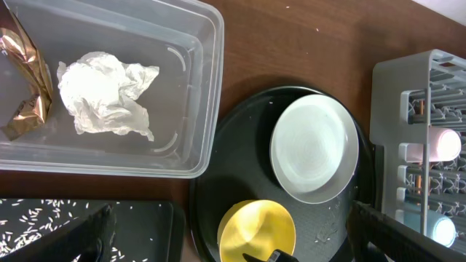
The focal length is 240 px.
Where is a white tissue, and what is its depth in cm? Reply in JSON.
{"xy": [105, 94], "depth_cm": 27.1}
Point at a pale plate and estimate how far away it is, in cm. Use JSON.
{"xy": [313, 149], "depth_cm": 42.4}
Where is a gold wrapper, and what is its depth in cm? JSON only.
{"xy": [39, 77], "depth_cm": 25.3}
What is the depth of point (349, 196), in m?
0.46
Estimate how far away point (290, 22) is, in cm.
42.1
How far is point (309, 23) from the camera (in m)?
0.44
